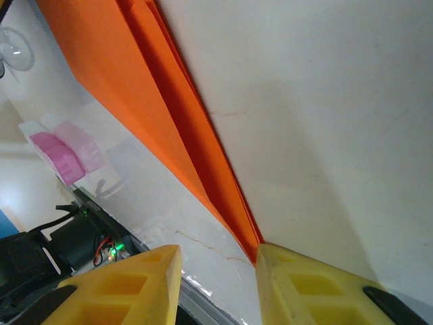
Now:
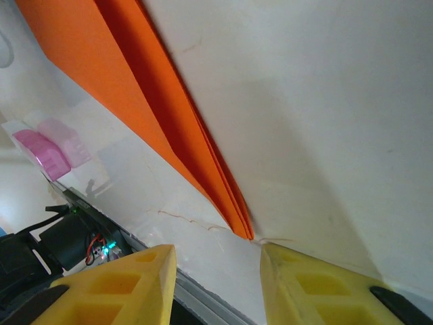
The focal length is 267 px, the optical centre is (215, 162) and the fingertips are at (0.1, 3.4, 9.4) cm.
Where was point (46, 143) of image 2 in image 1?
[62, 148]
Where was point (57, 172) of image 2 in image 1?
[72, 178]
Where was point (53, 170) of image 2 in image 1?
[68, 176]
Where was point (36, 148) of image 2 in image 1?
[53, 153]
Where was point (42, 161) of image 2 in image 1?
[58, 166]
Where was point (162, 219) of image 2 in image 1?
[179, 238]
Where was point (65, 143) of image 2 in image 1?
[82, 149]
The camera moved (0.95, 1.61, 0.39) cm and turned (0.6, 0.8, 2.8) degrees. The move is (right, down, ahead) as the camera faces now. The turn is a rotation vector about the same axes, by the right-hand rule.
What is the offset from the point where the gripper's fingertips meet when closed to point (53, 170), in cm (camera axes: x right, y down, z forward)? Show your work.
In image 1: (68, 176)
Lens distortion: small
Without the rotation = (68, 176) rotated by (-0.6, -0.8, -2.8) degrees = (64, 186)
Shift in y = 186 − 170 = 16 px
Pixels from centre = 186 − 162 = 24 px
Depth = (focal length × move down − pixels from centre × move ahead) ÷ shift = (267 × 1.61 − 24 × 0.39) ÷ 16 = (429.87 − 9.36) ÷ 16 = 420.51 ÷ 16 = 26.3 cm
Right of the camera ≈ -16.2 cm
Down from the camera ≈ 0.8 cm
From the fingertips = (right, down, depth) − fingertips = (-16.2, 0.8, 26.3) − (0.1, 3.4, 9.4) = (-16.3, -2.6, 16.9) cm
Between the fingers? no
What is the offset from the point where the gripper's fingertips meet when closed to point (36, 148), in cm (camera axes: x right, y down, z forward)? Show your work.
In image 1: (53, 153)
Lens distortion: small
Without the rotation = (53, 153) rotated by (-0.6, -0.8, -2.8) degrees = (48, 164)
Shift in y = 164 − 148 = 16 px
Pixels from centre = 164 − 162 = 2 px
Depth = (focal length × move down − pixels from centre × move ahead) ÷ shift = (267 × 1.61 − 2 × 0.39) ÷ 16 = (429.87 − 0.78) ÷ 16 = 429.09 ÷ 16 = 26.8 cm
Right of the camera = (x − centre x) × depth ÷ focal length = (36 − 215) × 26.8 ÷ 267 = -18.0 cm
Down from the camera = (y − centre y) × depth ÷ focal length = (148 − 162) × 26.8 ÷ 267 = -1.4 cm
From the fingertips = (right, down, depth) − fingertips = (-18.0, -1.4, 26.8) − (0.1, 3.4, 9.4) = (-18.1, -4.8, 17.4) cm
Between the fingers? no
